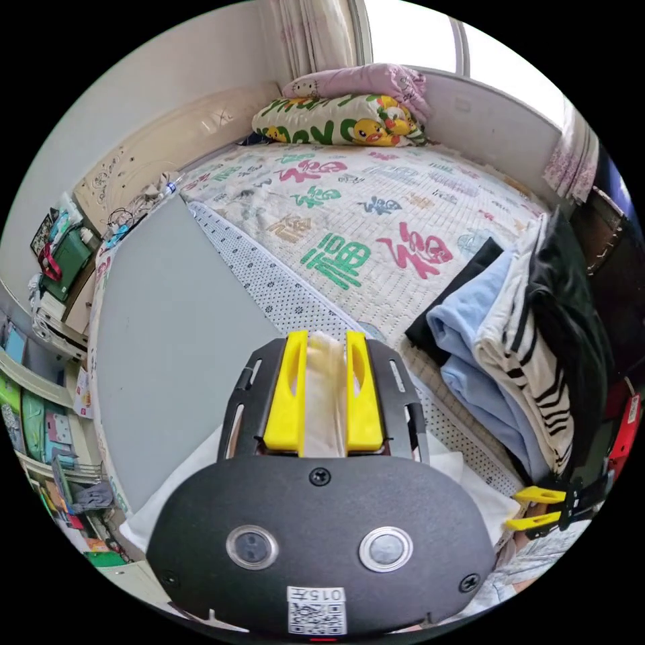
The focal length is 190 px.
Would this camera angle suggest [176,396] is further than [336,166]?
No

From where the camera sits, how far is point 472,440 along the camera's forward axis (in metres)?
0.197

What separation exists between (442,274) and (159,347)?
1.960ft

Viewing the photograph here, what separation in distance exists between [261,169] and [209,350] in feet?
2.960

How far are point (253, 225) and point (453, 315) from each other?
499 millimetres

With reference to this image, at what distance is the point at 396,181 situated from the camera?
1.645ft

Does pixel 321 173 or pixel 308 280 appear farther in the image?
pixel 321 173

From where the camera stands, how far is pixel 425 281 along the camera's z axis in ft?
1.042

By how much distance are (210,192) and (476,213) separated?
1.101 metres

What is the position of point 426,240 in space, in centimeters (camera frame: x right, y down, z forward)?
(23.0, -19.9, 36.2)

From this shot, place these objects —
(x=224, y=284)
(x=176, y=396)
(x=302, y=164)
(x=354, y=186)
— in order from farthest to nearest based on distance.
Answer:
(x=302, y=164) > (x=354, y=186) > (x=224, y=284) > (x=176, y=396)

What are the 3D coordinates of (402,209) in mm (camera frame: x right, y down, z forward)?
(210, -320, 420)

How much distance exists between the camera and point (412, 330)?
0.269m

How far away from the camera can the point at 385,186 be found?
1.589 feet

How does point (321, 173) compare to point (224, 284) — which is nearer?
point (224, 284)

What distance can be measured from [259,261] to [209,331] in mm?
178

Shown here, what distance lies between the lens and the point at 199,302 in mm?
340

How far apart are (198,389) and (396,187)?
2.432ft

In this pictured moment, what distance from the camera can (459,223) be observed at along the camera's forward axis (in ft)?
1.267

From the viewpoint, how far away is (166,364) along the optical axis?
0.286 meters

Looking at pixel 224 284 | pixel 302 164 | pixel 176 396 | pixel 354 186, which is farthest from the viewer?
pixel 302 164

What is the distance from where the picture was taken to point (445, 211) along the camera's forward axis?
0.412 meters

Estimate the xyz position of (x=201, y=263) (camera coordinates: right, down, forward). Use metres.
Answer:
(-0.305, -0.163, 0.395)
